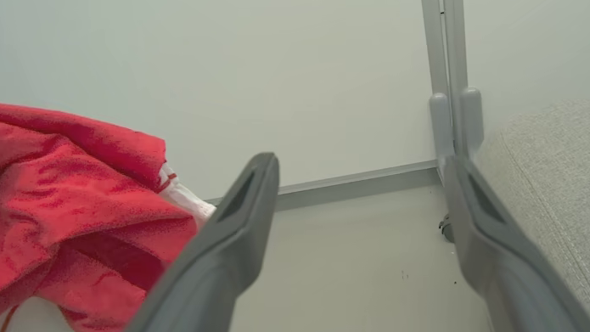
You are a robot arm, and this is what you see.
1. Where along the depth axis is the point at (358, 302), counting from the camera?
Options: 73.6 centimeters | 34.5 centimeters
73.6 centimeters
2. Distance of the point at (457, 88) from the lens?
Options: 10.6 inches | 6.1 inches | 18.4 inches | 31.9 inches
31.9 inches
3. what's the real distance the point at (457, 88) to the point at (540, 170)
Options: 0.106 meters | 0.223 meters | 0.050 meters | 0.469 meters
0.469 meters
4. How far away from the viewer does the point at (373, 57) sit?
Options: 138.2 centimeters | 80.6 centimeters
80.6 centimeters
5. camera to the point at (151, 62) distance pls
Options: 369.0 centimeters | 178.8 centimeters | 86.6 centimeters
86.6 centimeters
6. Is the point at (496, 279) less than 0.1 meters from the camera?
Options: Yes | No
Yes
